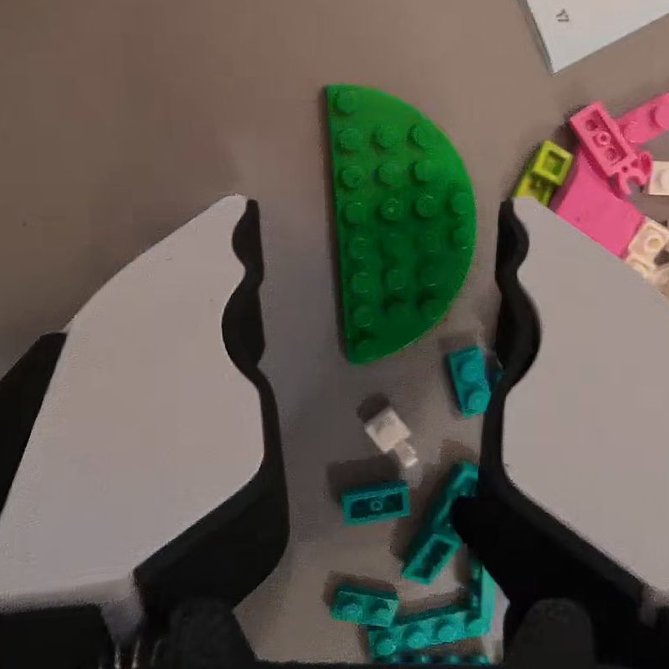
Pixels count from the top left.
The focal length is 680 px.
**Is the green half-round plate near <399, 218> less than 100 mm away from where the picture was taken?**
no

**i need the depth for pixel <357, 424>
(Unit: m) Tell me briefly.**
Pixel <357, 424> sits 0.171 m from the camera.

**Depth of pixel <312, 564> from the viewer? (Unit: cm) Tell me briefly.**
The range from the camera to pixel <312, 564> is 18.2 cm.

